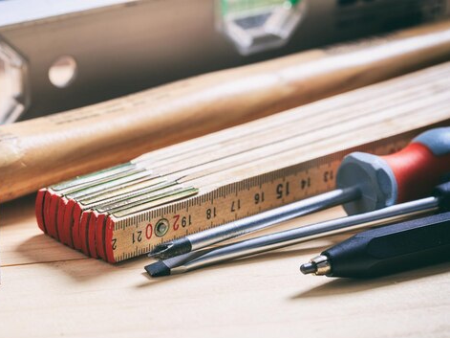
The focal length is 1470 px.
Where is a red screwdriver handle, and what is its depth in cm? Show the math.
Pixel: (420, 164)
Endpoints: (396, 201), (449, 127)
Span in pixels = sqrt((449 - 396)**2 + (201 - 127)**2) = 91 px
Physical span ~ 3.5 cm
Distance = focal length * physical span / span in pixels = 1470 * 3.5 / 91 = 56.5 cm
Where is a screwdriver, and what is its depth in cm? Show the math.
Pixel: (303, 234)
Endpoints: (148, 271), (449, 199)
Span in pixels = sqrt((449 - 148)**2 + (271 - 199)**2) = 309 px
Physical span ~ 11.4 cm
Distance = focal length * physical span / span in pixels = 1470 * 11.4 / 309 = 54.2 cm
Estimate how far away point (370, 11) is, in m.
0.74
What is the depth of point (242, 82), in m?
0.65
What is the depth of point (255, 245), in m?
0.54
